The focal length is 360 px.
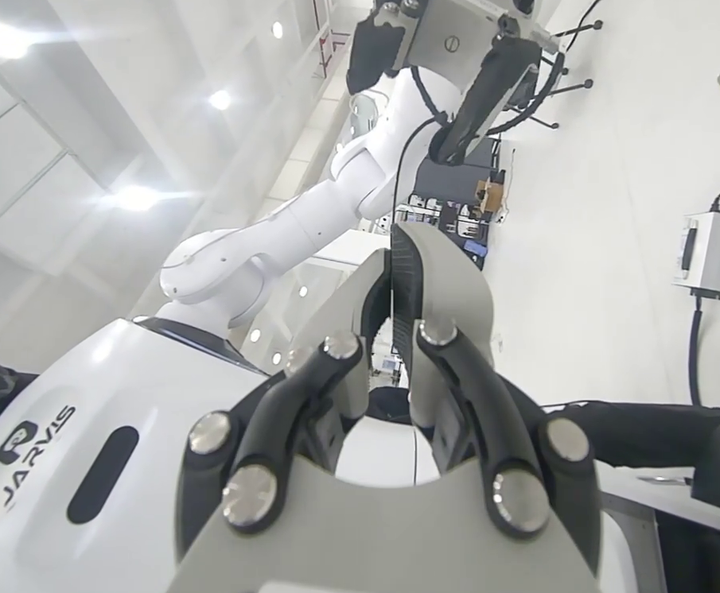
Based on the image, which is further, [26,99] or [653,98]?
[26,99]

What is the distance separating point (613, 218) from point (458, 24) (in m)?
1.91

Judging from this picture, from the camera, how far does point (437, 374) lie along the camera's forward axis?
3.37 inches

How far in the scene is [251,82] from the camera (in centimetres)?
537.7

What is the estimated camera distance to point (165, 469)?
0.34m

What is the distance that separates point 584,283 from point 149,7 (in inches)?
209.36

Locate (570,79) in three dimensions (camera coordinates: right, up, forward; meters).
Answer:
(1.626, 1.675, 2.376)

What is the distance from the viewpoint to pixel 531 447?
0.07 meters

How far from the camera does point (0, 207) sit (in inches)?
138.24

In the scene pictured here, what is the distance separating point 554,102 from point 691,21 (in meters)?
1.60

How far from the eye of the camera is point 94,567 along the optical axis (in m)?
0.32

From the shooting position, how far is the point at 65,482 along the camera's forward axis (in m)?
0.33

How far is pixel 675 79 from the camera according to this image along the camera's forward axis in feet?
4.17

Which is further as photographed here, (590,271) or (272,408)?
(590,271)

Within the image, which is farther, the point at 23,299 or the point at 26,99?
the point at 23,299

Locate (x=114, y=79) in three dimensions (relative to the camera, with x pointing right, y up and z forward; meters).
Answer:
(-2.682, 2.405, 3.813)

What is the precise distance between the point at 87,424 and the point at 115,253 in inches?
193.32
